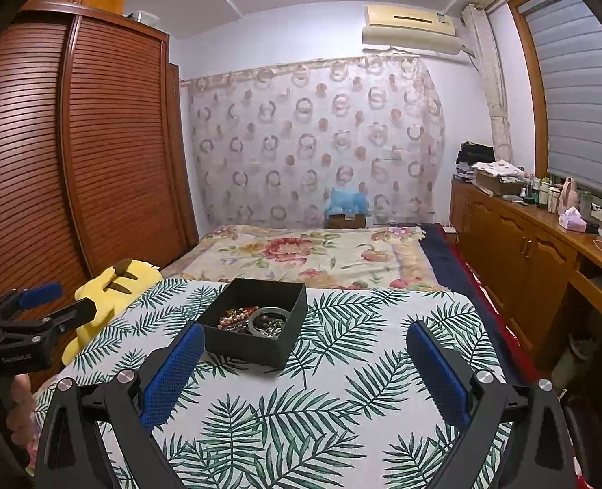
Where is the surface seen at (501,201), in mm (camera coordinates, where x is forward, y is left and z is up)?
(1190, -1261, 286)

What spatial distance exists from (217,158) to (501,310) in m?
2.606

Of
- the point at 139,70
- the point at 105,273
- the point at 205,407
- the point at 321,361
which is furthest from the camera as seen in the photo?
the point at 139,70

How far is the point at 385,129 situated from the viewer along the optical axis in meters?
1.885

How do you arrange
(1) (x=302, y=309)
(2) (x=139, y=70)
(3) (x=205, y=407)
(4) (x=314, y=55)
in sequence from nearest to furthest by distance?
1. (3) (x=205, y=407)
2. (1) (x=302, y=309)
3. (2) (x=139, y=70)
4. (4) (x=314, y=55)

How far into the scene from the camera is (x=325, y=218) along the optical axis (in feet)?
7.219

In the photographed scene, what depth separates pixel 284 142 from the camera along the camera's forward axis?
2067 millimetres

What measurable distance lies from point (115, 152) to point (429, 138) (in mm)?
2231

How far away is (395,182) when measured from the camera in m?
2.031

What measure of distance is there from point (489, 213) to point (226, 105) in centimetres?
233.0

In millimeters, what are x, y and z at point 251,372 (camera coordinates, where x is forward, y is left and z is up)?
(294, 66, -168)

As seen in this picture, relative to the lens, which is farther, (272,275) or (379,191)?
(379,191)

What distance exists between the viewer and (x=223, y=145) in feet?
6.988

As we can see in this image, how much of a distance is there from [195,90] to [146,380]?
262.5 cm

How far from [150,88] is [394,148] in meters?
1.875

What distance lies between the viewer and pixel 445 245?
1188mm

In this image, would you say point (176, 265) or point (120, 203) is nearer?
point (120, 203)

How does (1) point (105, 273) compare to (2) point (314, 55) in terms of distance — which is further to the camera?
(2) point (314, 55)

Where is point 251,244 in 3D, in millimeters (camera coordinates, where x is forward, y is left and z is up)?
(1427, 284, 0)

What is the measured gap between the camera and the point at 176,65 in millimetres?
1787

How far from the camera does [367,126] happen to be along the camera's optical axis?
1914 mm

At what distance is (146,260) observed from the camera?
110.2cm

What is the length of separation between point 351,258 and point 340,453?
3.472 feet
